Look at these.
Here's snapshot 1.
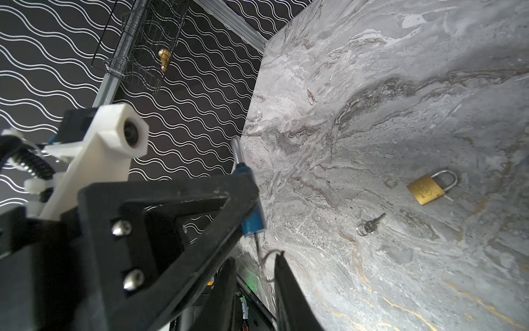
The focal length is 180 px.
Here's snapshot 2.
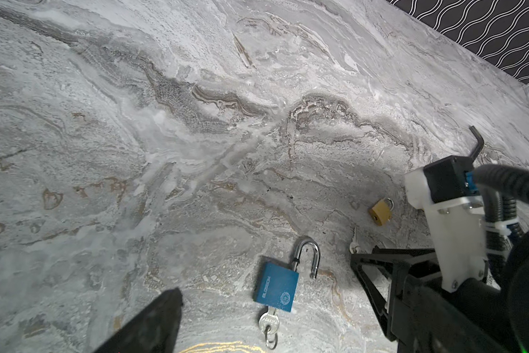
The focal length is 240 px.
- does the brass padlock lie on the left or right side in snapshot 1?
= right
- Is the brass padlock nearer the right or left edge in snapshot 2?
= right
